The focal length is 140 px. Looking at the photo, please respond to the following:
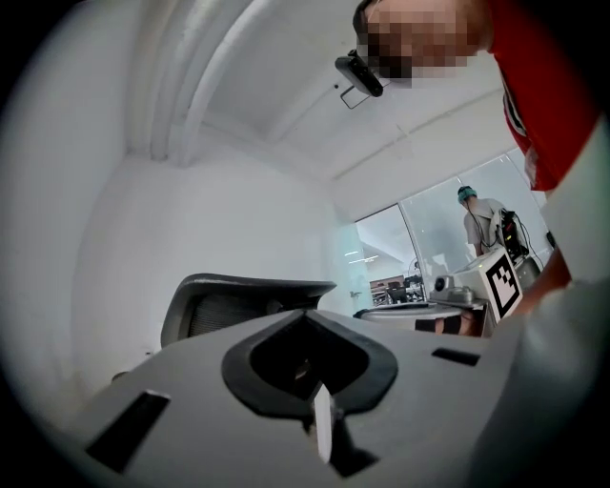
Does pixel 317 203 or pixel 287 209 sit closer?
pixel 287 209

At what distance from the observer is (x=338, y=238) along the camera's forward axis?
2.25 m

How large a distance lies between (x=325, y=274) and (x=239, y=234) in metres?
1.13

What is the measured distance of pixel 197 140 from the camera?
1101mm

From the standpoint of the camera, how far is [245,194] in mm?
1361

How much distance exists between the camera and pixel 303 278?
155.1cm

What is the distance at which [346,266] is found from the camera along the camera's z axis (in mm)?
2152

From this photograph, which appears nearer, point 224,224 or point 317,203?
point 224,224

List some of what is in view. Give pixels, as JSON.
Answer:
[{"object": "distant person", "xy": [479, 225]}]

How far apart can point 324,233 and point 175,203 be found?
68.63 inches

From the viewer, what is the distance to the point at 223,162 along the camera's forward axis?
126.8 centimetres

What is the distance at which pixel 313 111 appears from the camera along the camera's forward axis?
1821mm

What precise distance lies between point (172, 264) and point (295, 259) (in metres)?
1.13

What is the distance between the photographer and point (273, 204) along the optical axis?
157.7cm

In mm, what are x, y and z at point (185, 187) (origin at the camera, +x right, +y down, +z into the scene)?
(-989, -463, 948)

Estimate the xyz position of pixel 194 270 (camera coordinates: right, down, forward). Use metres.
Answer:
(-0.782, 0.195, 0.872)

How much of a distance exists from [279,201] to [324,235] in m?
0.79

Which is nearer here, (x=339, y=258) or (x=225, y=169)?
(x=225, y=169)
